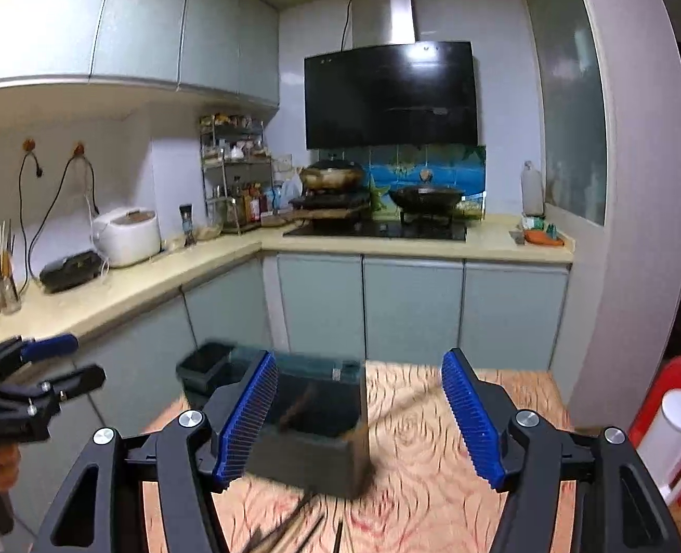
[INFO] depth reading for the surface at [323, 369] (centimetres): 31
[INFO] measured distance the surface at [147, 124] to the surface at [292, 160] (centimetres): 86
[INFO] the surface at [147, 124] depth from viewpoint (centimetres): 108
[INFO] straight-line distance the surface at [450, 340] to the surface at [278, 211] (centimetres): 99
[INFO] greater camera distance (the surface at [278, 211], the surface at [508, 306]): surface at [278, 211]
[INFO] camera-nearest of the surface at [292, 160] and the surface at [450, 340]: surface at [450, 340]
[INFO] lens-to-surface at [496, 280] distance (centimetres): 99
